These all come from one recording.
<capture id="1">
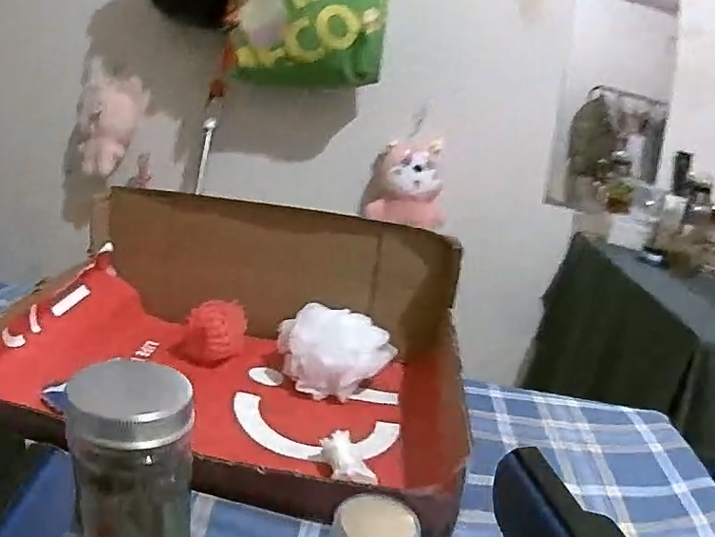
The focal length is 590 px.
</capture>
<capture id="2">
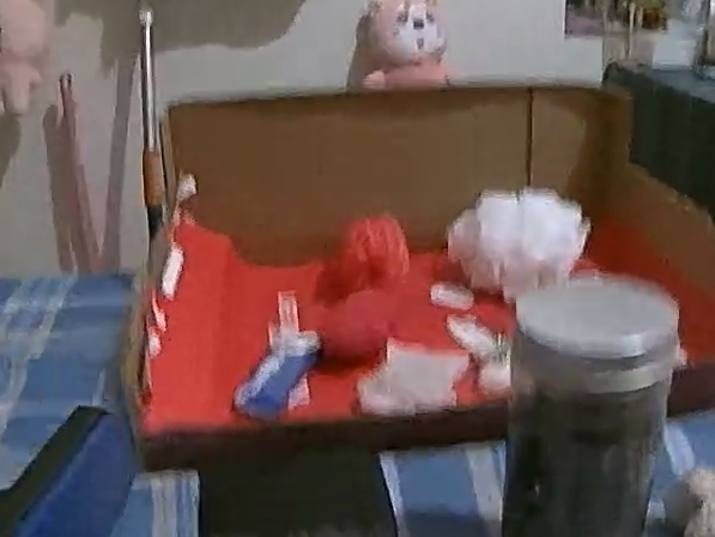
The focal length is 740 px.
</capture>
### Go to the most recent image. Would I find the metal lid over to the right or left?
Right.

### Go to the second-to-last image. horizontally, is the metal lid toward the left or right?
Left.

